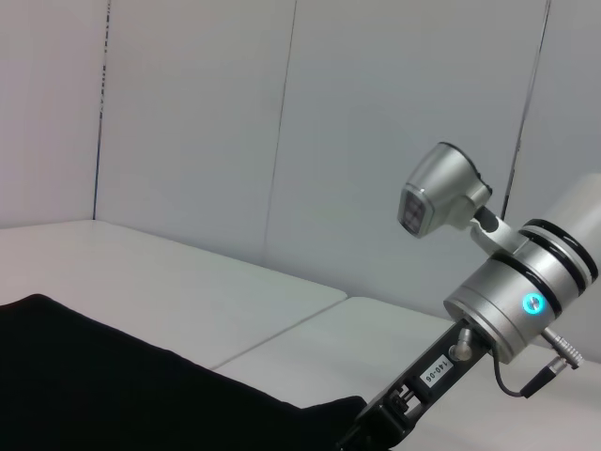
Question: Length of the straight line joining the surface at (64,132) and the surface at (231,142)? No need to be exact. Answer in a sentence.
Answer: From the surface at (64,132) to the surface at (231,142) it is 32 centimeters.

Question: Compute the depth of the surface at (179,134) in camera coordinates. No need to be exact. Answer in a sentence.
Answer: The camera is separated from the surface at (179,134) by 106 centimeters.

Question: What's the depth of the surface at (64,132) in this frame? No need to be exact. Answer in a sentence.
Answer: The distance from the camera to the surface at (64,132) is 106 centimeters.

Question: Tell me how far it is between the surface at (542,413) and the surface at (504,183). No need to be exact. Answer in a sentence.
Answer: Measured point to point, the surface at (542,413) and the surface at (504,183) are 34 centimeters apart.

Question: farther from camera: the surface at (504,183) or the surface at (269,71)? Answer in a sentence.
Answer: From the camera's viewpoint, the farther of the surface at (504,183) and the surface at (269,71) is the surface at (269,71).

